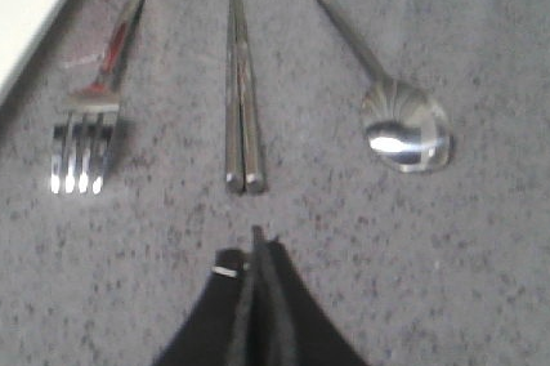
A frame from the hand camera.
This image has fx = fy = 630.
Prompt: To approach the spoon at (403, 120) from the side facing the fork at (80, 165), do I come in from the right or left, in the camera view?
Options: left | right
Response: left

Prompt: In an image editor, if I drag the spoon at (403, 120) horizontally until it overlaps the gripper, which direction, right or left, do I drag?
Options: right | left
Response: left

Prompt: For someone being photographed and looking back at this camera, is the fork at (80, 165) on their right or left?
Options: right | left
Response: right

